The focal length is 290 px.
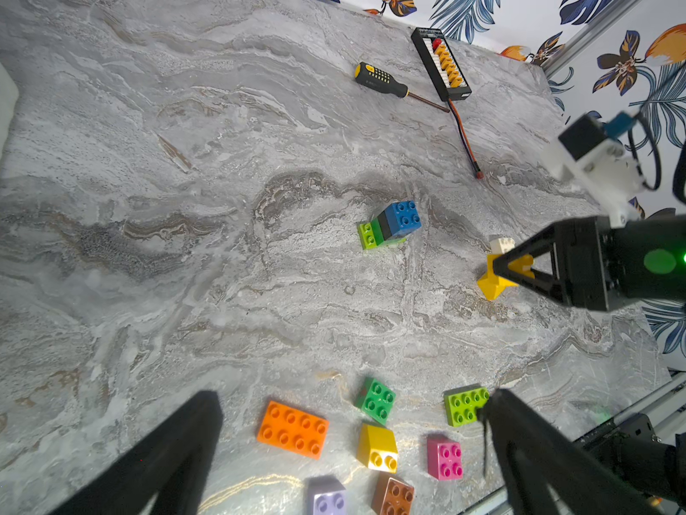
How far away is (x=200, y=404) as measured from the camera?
9.0 centimetres

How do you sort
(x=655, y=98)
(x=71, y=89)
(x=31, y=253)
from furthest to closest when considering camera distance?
1. (x=655, y=98)
2. (x=71, y=89)
3. (x=31, y=253)

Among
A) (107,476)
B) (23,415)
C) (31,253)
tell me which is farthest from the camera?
(31,253)

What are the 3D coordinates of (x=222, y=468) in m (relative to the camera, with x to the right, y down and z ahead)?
(-0.105, 0.173, 0.267)

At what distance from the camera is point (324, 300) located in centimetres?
33.7

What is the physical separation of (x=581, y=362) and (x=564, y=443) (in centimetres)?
52.8

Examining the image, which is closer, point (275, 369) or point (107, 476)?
point (107, 476)

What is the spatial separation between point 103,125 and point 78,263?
13.8 centimetres

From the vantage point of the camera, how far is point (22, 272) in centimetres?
25.3

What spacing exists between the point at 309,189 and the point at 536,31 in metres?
0.70

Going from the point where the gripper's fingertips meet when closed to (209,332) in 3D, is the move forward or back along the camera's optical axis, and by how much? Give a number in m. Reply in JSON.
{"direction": "forward", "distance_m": 0.191}

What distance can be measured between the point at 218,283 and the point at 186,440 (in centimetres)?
23.7

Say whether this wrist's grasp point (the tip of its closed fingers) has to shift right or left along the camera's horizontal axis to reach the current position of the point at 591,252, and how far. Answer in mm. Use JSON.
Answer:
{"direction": "right", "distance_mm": 194}

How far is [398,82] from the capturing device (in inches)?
18.00

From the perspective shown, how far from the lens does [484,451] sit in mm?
361

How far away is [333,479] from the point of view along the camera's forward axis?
0.29 m

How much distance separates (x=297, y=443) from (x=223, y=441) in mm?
67

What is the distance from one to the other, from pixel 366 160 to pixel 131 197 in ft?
0.92

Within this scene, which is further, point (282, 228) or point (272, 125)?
point (272, 125)

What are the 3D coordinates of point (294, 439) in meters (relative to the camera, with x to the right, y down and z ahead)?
(-0.045, 0.160, 0.282)

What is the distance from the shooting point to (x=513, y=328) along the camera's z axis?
0.43 metres

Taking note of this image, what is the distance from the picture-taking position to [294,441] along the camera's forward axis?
28.0 cm

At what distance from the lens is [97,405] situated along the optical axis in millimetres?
248

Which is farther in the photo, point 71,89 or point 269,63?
point 269,63

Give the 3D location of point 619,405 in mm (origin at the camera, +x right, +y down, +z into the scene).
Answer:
(459, 228, 467)

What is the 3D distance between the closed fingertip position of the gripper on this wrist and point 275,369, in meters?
0.23

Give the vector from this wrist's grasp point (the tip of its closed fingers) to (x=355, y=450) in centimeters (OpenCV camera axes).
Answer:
(1.0, 14.2, 21.2)
